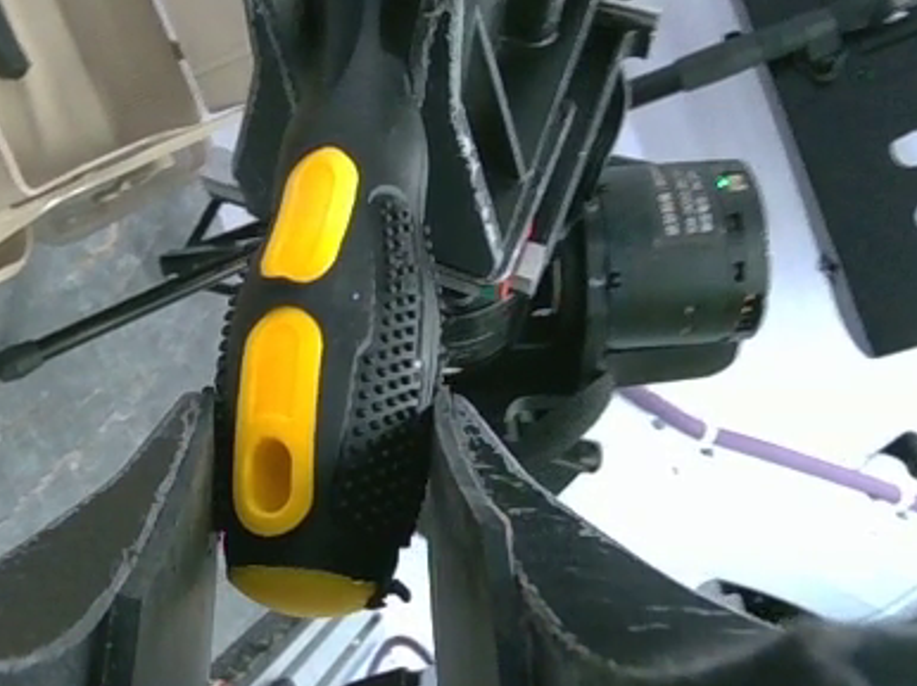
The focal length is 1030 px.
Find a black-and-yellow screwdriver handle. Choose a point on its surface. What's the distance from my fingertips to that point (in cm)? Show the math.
Where the fingertips would meet: at (325, 411), depth ≈ 14.9 cm
Black-and-yellow screwdriver handle: at (333, 333), depth ≈ 13.2 cm
Ahead = object depth - fingertip depth = 13.2 - 14.9 = -1.7 cm
Right of the fingertips ≈ 0.1 cm
Down from the fingertips ≈ -1.2 cm
Distance = √(ahead² + right² + down²) = √((-1.7)² + 0.1² + (-1.2)²) = 2.1 cm
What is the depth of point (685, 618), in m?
0.07
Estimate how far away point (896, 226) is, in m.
0.63
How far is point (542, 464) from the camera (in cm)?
34.4
